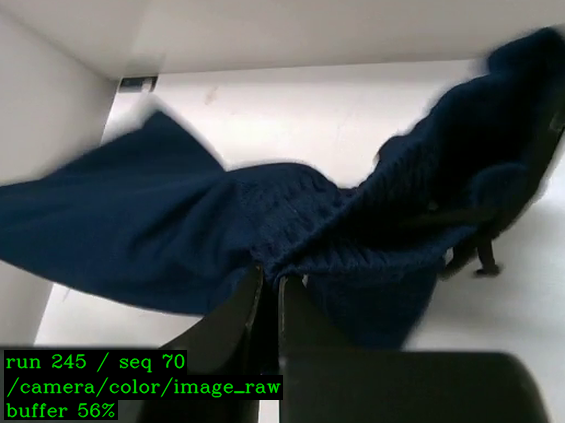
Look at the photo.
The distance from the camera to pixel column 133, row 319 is 71 centimeters.
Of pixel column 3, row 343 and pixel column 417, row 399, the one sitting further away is pixel column 3, row 343.
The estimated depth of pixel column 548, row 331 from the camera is 43 centimeters.
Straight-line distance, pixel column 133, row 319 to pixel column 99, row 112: 49 centimeters.
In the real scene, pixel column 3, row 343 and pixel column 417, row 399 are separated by 101 centimeters, point to point.
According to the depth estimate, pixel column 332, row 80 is 64 centimeters from the camera.
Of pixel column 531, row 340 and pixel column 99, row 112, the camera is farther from pixel column 99, row 112.
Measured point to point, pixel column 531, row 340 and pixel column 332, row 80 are 43 centimeters apart.
